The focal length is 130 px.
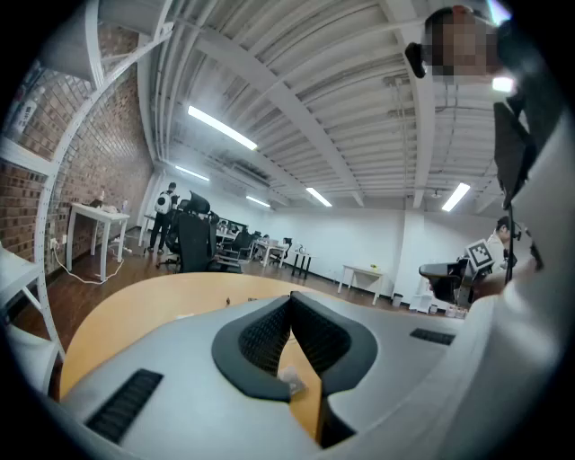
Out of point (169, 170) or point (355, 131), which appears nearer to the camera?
point (355, 131)

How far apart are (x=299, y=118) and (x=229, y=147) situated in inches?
69.74

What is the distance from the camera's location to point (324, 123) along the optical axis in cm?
179.5

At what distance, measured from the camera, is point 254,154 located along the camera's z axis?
9.379ft

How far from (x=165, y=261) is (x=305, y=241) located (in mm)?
3965

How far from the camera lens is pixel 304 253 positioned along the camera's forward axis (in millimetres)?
3788

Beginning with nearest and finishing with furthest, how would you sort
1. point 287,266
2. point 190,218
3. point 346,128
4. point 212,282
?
1. point 212,282
2. point 190,218
3. point 346,128
4. point 287,266

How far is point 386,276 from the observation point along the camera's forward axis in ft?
10.29

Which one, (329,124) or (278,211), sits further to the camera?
(278,211)

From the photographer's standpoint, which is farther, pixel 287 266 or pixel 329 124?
pixel 287 266

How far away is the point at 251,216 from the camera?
480.8 cm

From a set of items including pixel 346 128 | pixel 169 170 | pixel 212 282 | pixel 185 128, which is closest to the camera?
pixel 212 282

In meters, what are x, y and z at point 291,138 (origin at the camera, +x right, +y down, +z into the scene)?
(0.050, -1.721, 2.314)

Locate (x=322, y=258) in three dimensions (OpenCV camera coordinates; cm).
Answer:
(108.8, 94.9, 421.3)

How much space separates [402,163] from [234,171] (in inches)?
156.65

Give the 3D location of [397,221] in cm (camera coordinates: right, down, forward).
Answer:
(307.5, -20.6, 324.5)

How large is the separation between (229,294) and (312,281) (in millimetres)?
3426

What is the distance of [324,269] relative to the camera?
4086mm

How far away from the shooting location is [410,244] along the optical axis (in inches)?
113.19

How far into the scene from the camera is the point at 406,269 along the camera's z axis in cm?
280.5

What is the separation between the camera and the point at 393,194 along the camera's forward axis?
3.23 m

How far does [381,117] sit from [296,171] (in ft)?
7.71

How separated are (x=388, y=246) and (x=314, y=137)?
3.35 meters
